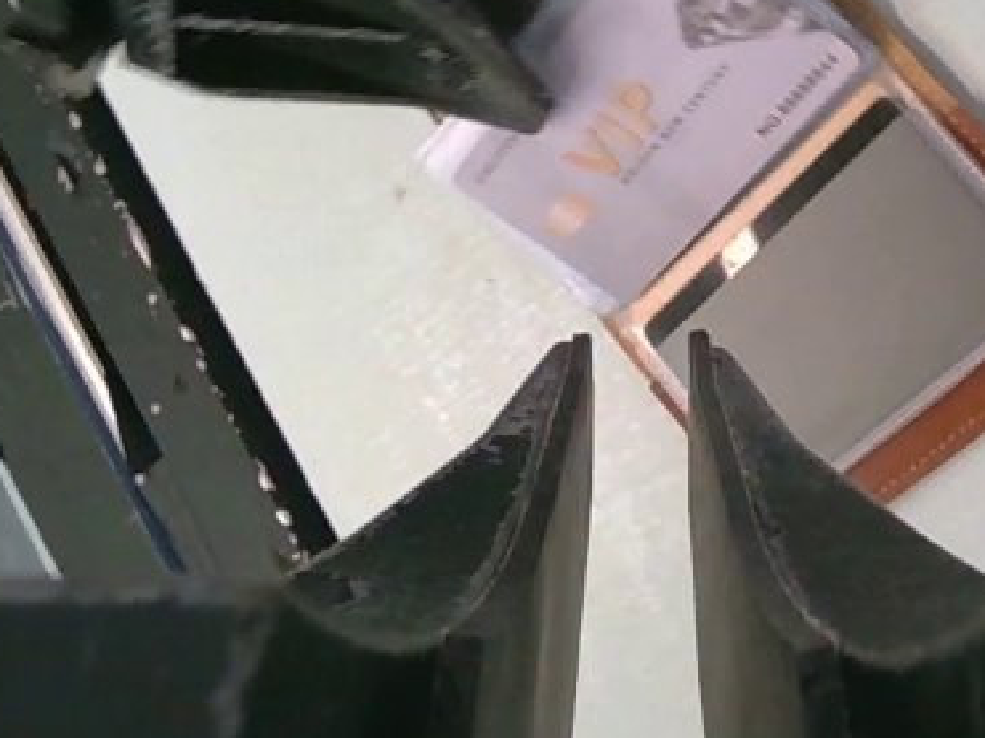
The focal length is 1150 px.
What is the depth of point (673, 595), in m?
0.304
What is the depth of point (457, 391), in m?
0.324
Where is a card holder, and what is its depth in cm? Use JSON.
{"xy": [901, 115], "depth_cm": 24.6}
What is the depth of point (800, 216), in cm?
25.9
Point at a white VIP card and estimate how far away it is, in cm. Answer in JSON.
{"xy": [691, 49], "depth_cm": 25.5}
